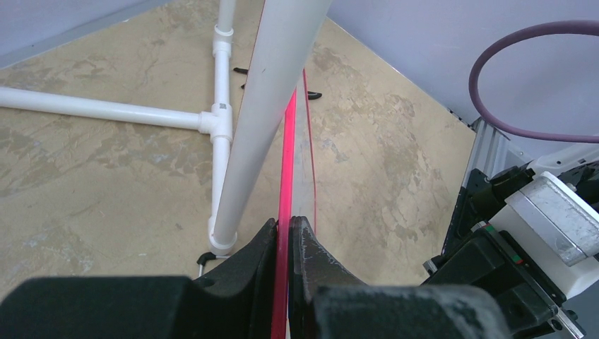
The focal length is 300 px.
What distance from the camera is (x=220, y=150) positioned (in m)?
0.448

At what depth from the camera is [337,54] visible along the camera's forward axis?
28.02 inches

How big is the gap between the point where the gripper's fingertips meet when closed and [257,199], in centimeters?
32.3

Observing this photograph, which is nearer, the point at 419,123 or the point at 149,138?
the point at 149,138

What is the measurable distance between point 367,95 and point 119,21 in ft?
1.641

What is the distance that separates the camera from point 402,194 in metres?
0.574

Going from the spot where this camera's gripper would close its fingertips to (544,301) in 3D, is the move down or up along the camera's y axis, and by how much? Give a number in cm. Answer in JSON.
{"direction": "down", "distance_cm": 4.9}

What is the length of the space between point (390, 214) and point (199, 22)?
52.2cm

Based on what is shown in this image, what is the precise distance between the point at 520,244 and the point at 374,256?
317 millimetres

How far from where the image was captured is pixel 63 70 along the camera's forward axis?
451mm

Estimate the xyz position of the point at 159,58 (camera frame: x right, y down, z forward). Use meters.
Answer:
(-0.251, -0.198, 0.524)

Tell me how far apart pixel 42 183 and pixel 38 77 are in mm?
173

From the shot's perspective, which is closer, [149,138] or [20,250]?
[20,250]

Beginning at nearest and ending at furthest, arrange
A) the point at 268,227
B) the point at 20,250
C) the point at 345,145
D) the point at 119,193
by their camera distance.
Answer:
the point at 268,227
the point at 20,250
the point at 119,193
the point at 345,145

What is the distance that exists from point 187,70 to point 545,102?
0.780 meters

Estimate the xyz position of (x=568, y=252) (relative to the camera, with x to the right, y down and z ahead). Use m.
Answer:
(0.127, 0.038, 0.143)

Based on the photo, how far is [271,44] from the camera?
0.146 m

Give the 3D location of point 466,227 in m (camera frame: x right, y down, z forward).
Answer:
(0.310, 0.106, 0.576)

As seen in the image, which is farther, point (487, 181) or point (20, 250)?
point (487, 181)

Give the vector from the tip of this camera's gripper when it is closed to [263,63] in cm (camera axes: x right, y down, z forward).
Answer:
(-1.3, -8.0, 0.7)

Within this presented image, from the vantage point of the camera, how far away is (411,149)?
25.36 inches

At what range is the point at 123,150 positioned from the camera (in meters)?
0.426

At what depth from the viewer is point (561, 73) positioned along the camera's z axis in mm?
641

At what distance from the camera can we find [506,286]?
0.607 feet

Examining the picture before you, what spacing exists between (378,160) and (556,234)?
0.451 meters

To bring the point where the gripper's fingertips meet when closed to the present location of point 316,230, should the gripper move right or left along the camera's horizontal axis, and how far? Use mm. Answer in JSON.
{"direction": "right", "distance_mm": 27}

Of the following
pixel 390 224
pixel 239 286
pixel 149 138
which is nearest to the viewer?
pixel 239 286
